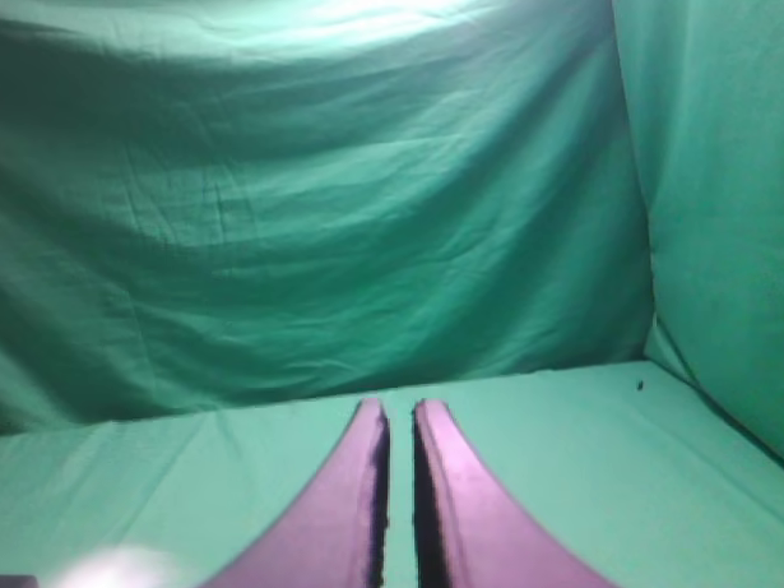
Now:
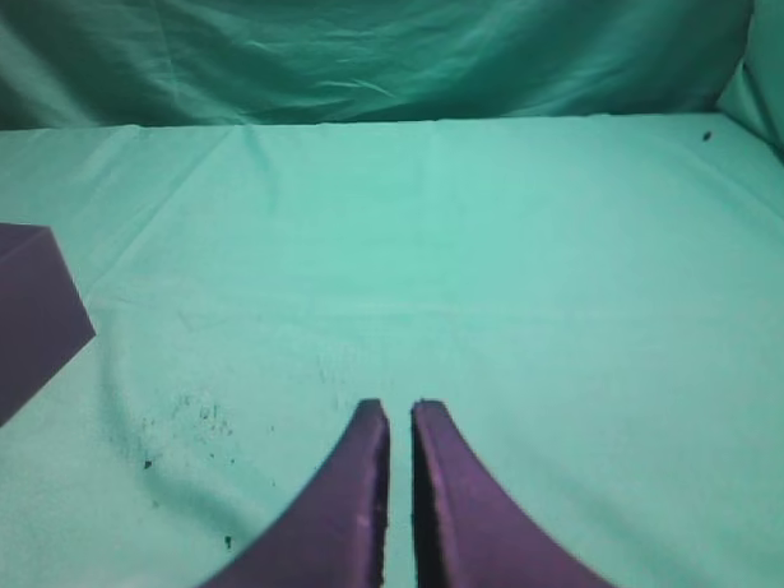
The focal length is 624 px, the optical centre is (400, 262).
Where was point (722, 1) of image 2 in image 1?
[624, 269]
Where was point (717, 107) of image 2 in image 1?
[645, 356]
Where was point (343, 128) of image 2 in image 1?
[311, 405]
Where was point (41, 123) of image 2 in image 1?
[20, 428]
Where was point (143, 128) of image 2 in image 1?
[119, 424]
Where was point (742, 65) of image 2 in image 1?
[656, 318]
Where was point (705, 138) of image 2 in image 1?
[639, 387]
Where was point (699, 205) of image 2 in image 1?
[642, 460]
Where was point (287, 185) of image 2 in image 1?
[259, 475]
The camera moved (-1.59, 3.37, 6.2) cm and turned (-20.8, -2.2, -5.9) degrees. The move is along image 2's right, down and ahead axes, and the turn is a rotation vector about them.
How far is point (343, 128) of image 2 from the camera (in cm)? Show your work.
Match in image 1: (311, 405)
Lens distortion: small
Without the rotation = (311, 405) rotated by (20.8, 2.2, 5.9) degrees = (334, 167)
Shift in y = 167 - 128 = 39 px
Pixels from centre = 167 - 262 = -95 px
Depth = (focal length * move down - pixels from centre * move ahead) / shift = (624 * 3.37 - (-95) * 6.2) / 39 = (2102.88 - (-589)) / 39 = 2691.88 / 39 = 69.0 cm
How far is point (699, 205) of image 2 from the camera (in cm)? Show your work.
Match in image 1: (642, 460)
Lens distortion: small
Without the rotation = (642, 460) rotated by (20.8, 2.2, 5.9) degrees = (647, 253)
Shift in x = 647 - 699 = -52 px
Pixels from centre = 647 - 400 = 247 px
Depth = (focal length * move right - pixels from centre * move ahead) / shift = (624 * (-1.59) - 247 * 6.2) / (-52) = (-992.16 - 1531.4) / (-52) = -2523.56 / (-52) = 48.5 cm
